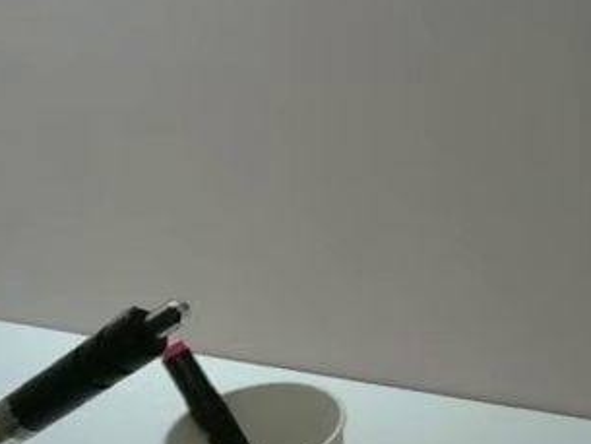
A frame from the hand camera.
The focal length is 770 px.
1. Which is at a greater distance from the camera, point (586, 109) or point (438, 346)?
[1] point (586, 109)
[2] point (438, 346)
2
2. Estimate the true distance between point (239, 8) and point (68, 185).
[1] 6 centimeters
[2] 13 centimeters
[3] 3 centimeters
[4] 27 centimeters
4
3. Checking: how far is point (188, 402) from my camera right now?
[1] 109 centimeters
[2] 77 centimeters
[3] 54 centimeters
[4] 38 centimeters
4
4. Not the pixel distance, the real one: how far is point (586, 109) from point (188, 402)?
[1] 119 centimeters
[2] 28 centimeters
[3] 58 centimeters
2
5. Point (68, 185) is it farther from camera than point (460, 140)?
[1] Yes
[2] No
1
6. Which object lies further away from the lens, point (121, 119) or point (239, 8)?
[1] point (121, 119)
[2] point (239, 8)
1
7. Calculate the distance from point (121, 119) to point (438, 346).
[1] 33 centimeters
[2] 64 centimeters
1
